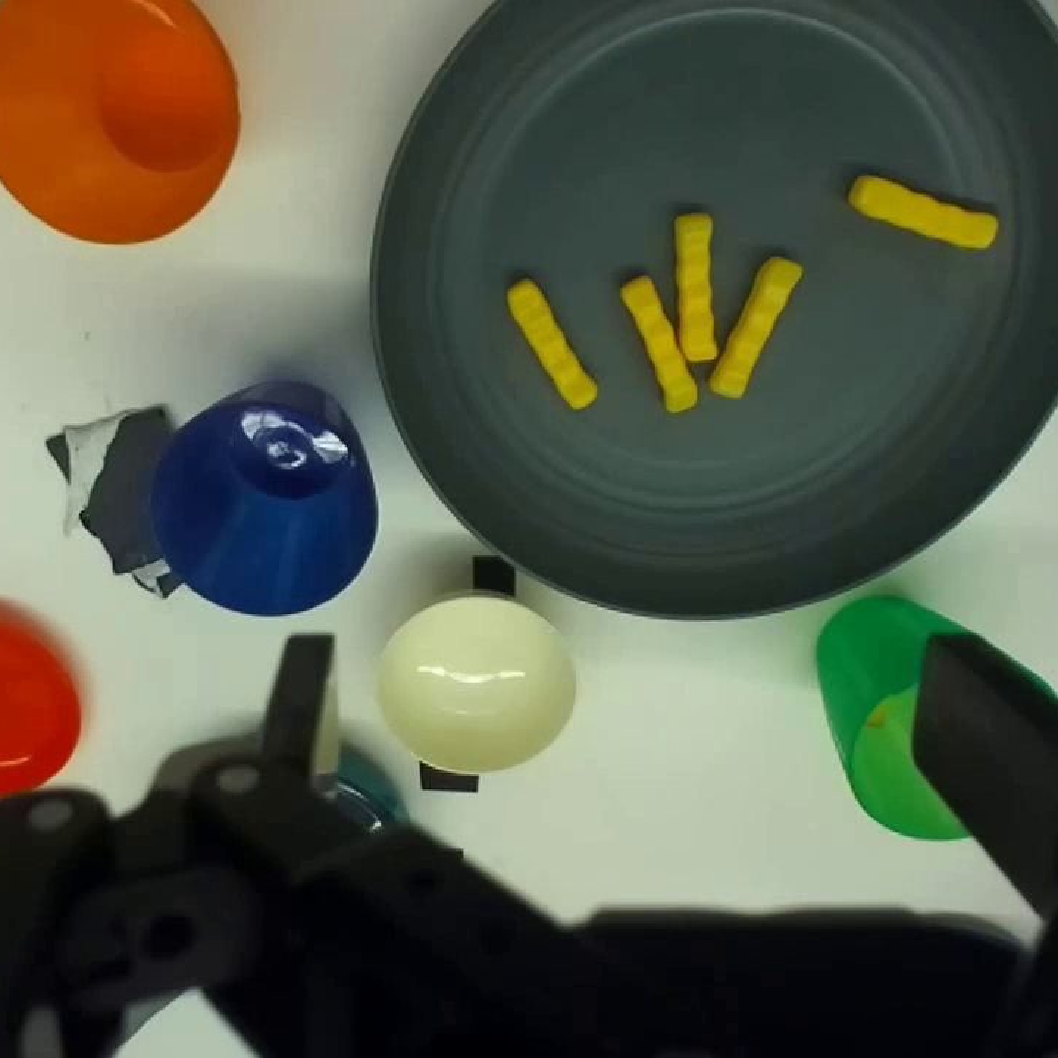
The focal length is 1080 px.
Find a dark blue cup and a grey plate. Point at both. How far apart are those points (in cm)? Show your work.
Dark blue cup: at (262, 504), depth ≈ 40.2 cm
Grey plate: at (620, 112), depth ≈ 37.3 cm
Offset in the image plane ≈ 18.6 cm
Depth offset = 40.2 - 37.3 = 2.9 cm
Total distance = sqrt(offset in the image plane^2 + depth offset^2) = sqrt(18.6^2 + 2.9^2) = 18.8 cm
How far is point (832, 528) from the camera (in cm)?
42.1
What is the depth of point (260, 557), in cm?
39.3
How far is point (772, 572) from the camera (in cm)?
42.2
